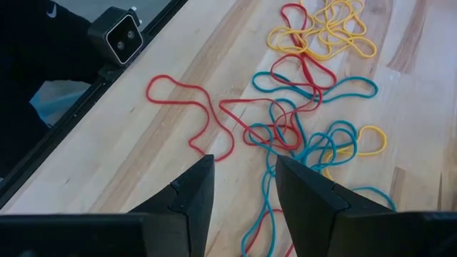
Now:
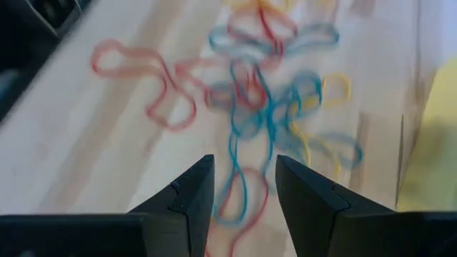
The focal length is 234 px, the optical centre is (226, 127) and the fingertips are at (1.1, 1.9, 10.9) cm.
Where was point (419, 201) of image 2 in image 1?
out of view
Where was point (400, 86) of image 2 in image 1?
[439, 144]
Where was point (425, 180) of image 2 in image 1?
out of view
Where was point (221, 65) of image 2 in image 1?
[261, 105]
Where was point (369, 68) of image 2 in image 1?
[407, 124]
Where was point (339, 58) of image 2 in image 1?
[376, 112]
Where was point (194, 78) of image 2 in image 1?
[235, 115]
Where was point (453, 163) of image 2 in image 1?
out of view
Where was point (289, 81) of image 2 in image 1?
[325, 128]
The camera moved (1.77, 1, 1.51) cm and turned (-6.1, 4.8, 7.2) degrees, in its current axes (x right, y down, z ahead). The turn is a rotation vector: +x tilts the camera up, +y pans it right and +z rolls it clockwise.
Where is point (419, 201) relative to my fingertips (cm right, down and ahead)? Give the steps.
Match in image 1: out of view, so can't triangulate
Depth by eye ≈ 18.6 cm
Right of the camera ≈ 15.5 cm
Down from the camera ≈ 6.0 cm
From the fingertips = (right, down, depth) - fingertips = (15.5, 6.0, 18.6) - (1.1, 1.9, 10.9) = (14.4, 4.1, 7.7) cm
Is that point where the fingertips would close? no
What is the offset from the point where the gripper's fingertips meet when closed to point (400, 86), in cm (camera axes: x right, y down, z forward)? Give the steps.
Match in image 1: (439, 144)
Lens distortion: small
Without the rotation = (439, 144) rotated by (6.1, -4.8, -7.2) degrees = (405, 95)
Shift in y = 95 - 86 = 9 px, too small to triangulate
Depth by eye ≈ 25.1 cm
Right of the camera ≈ 18.9 cm
Down from the camera ≈ -4.4 cm
From the fingertips = (right, down, depth) - fingertips = (18.9, -4.4, 25.1) - (1.1, 1.9, 10.9) = (17.8, -6.3, 14.2) cm
Is that point where the fingertips would close? no
